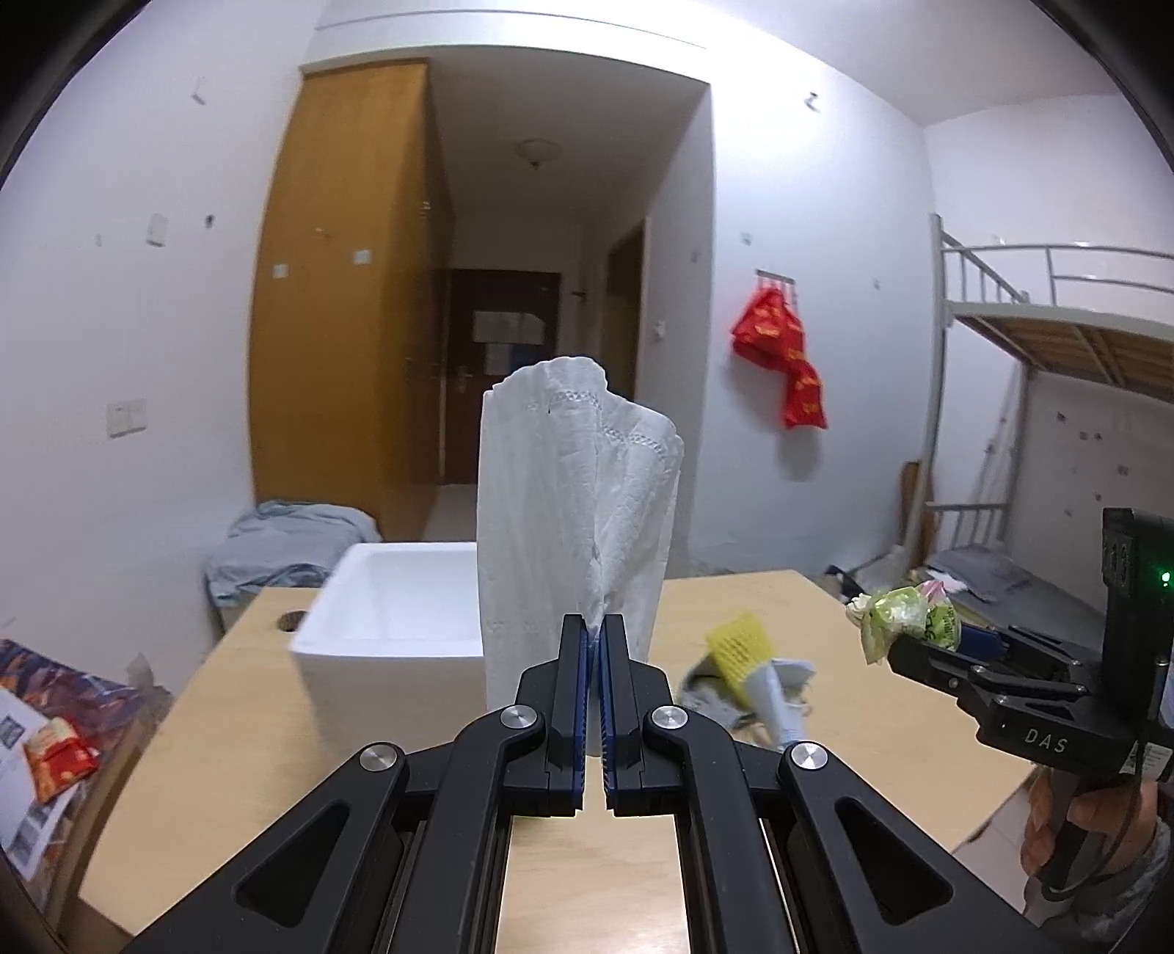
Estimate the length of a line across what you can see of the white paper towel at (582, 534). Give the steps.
Actual size ~ 6.4 cm
Edge pixels: (477, 530), (669, 539)
Size in the image = sqrt((669 - 477)**2 + (539 - 530)**2) = 192 px
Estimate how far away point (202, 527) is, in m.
1.109
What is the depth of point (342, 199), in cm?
125.5
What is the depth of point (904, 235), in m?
1.689
